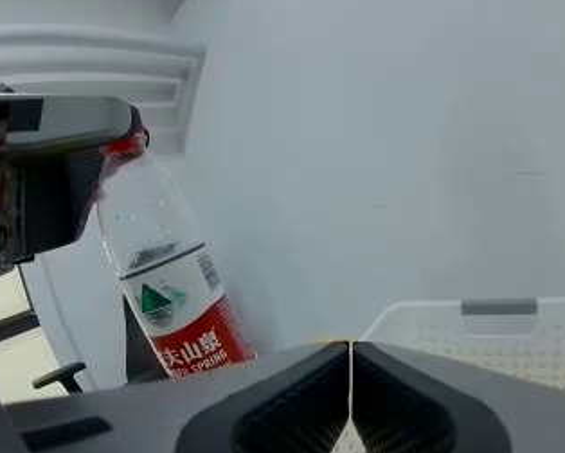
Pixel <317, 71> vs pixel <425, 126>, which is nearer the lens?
pixel <425, 126>
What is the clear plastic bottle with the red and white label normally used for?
It is normally used for holding drinking water.
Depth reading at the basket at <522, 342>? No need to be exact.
20 centimetres
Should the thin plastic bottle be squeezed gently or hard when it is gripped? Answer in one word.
Gently
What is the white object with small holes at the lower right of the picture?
It is a white plastic basket.
